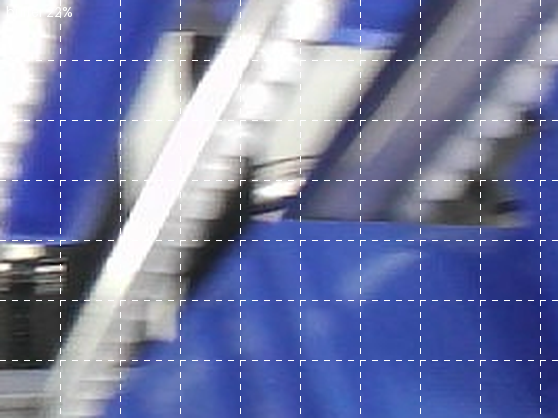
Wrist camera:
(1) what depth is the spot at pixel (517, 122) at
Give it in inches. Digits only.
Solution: 26.7
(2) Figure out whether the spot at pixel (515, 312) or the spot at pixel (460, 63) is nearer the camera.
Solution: spot at pixel (460, 63)
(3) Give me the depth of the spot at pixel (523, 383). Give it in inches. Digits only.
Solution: 25.6
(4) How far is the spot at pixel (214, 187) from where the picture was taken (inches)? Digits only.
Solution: 27.3
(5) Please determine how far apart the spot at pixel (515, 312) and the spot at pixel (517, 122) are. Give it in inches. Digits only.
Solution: 4.8
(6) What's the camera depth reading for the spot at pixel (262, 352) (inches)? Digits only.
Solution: 25.5
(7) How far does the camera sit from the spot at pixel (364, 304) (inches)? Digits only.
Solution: 25.0
